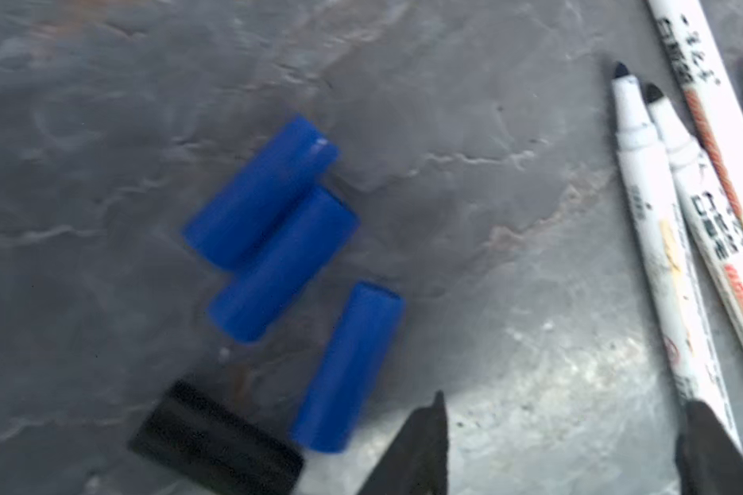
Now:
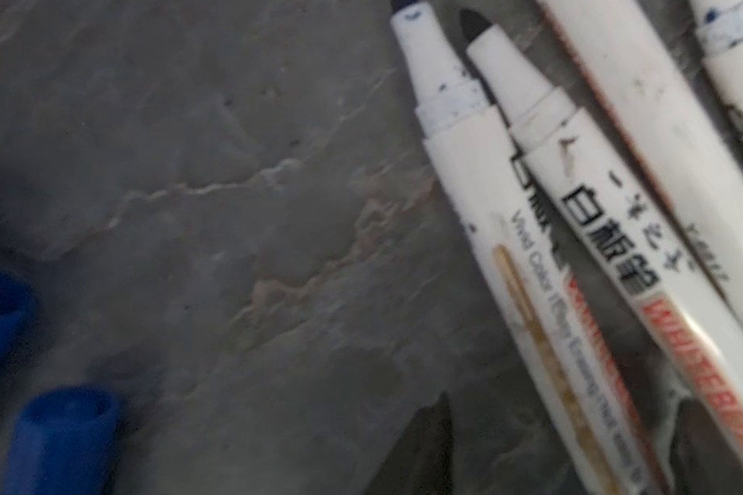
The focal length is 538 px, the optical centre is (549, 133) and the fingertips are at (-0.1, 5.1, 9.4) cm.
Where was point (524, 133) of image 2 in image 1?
[676, 158]
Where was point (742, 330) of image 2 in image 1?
out of view
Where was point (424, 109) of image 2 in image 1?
[627, 135]
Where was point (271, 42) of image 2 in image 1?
[530, 78]
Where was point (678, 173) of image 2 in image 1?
out of view
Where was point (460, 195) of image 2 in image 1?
[643, 187]
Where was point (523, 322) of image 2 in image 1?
[669, 265]
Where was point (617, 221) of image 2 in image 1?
[721, 214]
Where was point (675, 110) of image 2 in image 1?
out of view
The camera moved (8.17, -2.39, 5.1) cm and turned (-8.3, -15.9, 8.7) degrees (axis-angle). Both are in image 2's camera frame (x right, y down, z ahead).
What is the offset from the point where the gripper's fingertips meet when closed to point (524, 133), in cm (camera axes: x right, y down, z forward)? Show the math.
Same point in image 1: (676, 158)
Lens distortion: small
With the camera's turn undone = (676, 158) rotated by (8.3, 15.9, -8.7) degrees = (847, 44)
Shift in x = 847 - 524 = 323 px
Pixels from centre = 847 - 549 = 298 px
Depth = (focal length × move right - pixels from centre × move ahead) / shift = (538 × 8.17 - 298 × 5.1) / 323 = (4395.46 - 1519.8) / 323 = 2875.66 / 323 = 8.9 cm
Right of the camera = (x - centre x) × depth / focal length = (524 - 549) × 8.9 / 538 = -0.4 cm
Down from the camera = (y - centre y) × depth / focal length = (133 - 133) × 8.9 / 538 = 0.0 cm
Offset = (right, down, depth) - fingertips = (-0.4, 0.0, 8.9) - (-0.1, 5.1, 9.4) = (-0.3, -5.1, -0.5) cm
Is that point where the fingertips would close? no
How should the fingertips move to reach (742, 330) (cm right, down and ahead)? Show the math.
Same point in image 1: out of view, so can't triangulate
Depth by eye ≈ 9.5 cm
Right of the camera ≈ 3.4 cm
Down from the camera ≈ 3.3 cm
Offset = (right, down, depth) - fingertips = (3.4, 3.3, 9.5) - (-0.1, 5.1, 9.4) = (3.5, -1.8, 0.1) cm
Is that point where the fingertips would close? maybe
